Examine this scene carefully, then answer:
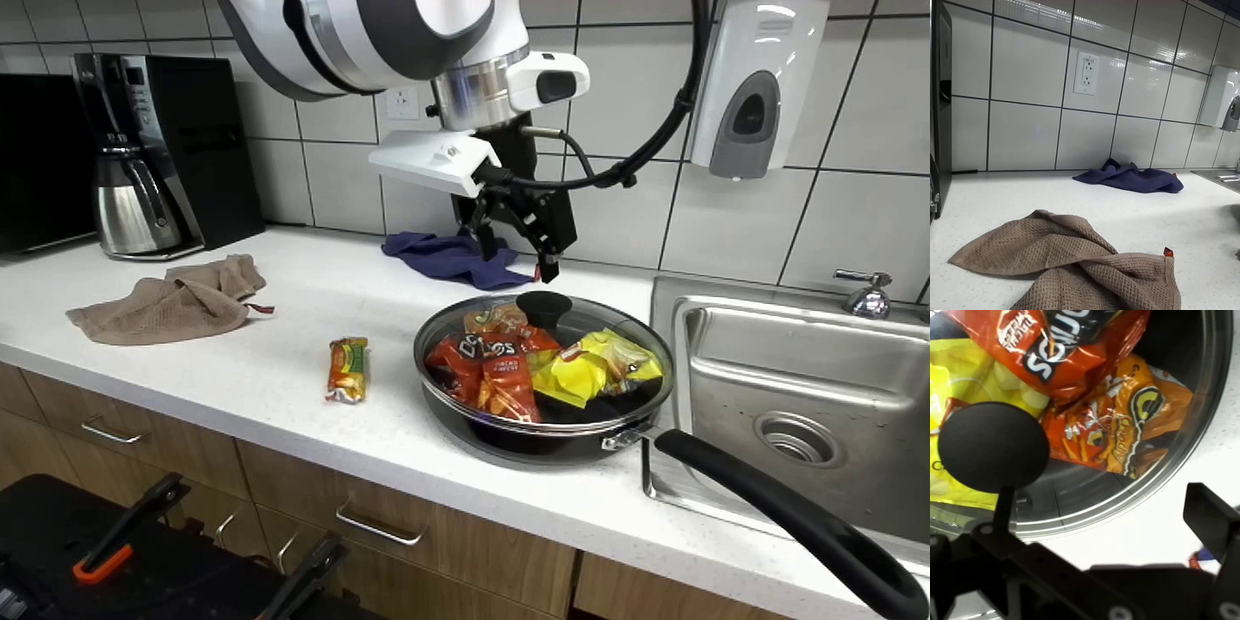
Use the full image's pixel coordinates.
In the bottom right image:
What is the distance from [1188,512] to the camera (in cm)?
16.6

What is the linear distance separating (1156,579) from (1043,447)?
0.089m

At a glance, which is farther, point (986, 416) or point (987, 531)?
point (986, 416)

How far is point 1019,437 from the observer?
157 mm

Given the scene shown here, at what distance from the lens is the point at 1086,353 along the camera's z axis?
0.612 feet

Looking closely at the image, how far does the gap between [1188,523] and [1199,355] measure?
0.360 feet

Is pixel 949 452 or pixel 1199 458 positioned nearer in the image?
pixel 949 452

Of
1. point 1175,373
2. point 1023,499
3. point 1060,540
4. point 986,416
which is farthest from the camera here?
point 1060,540

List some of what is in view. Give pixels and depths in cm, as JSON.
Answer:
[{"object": "orange bag", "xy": [1114, 422], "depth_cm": 22.2}, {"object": "yellow bag", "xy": [931, 396], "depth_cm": 19.8}, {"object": "lid", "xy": [1221, 366], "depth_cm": 21.0}, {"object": "knob", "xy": [993, 447], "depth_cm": 15.8}]

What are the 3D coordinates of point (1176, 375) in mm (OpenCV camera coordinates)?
(62, -61, 229)

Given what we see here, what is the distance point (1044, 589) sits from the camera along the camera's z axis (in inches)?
3.20

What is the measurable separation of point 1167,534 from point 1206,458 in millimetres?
112

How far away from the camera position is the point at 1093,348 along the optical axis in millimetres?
187

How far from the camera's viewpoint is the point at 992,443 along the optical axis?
0.515 ft

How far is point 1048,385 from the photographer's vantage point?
19.3cm

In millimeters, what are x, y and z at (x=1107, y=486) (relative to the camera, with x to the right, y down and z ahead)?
(19, 19, 285)

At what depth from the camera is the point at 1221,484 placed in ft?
1.144

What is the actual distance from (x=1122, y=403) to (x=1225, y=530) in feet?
0.355
